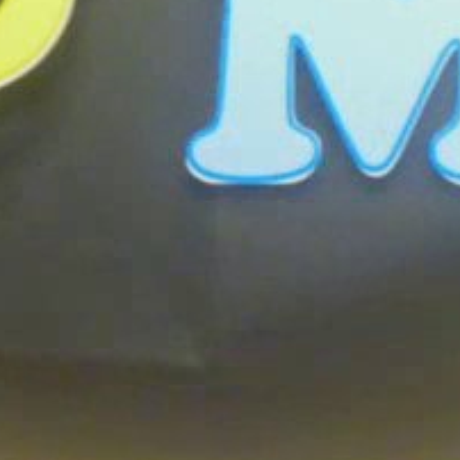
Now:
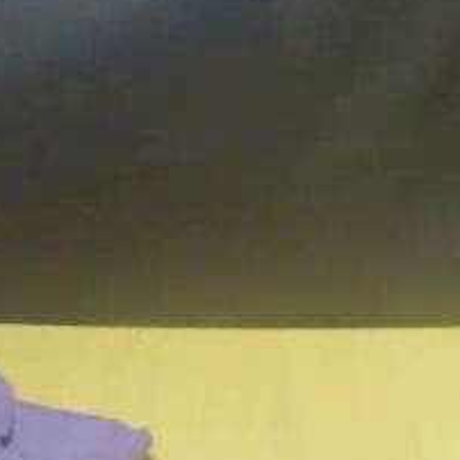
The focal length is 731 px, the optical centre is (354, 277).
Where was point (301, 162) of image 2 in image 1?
out of view
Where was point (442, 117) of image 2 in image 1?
out of view
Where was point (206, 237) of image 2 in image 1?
out of view
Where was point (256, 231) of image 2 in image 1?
out of view
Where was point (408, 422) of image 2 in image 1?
out of view
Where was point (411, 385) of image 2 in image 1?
out of view
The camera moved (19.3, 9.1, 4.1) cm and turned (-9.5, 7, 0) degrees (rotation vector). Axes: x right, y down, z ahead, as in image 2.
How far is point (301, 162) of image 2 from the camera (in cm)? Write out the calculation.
Match in image 1: out of view, so can't triangulate
Depth by eye ≈ 61.6 cm
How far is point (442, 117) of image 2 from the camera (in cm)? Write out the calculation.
Match in image 1: out of view, so can't triangulate
Depth by eye ≈ 61.8 cm
